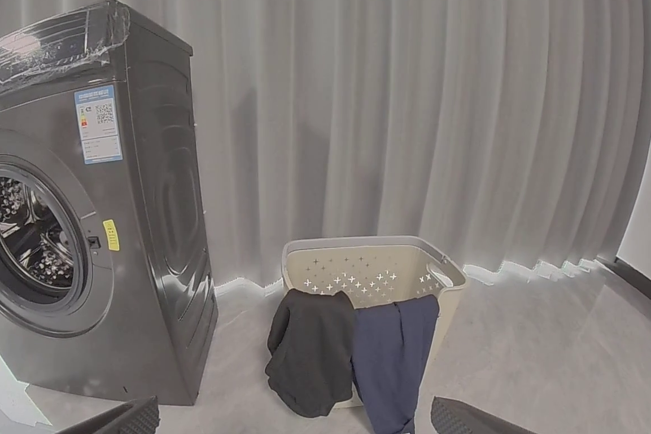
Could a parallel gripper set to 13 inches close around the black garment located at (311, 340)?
yes

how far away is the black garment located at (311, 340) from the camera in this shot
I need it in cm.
49.6 centimetres.

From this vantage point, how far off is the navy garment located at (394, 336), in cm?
It's 51.2 centimetres away.

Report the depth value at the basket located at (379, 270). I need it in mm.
769 millimetres or so.

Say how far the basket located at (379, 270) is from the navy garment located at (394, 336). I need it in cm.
About 28.3 centimetres apart.

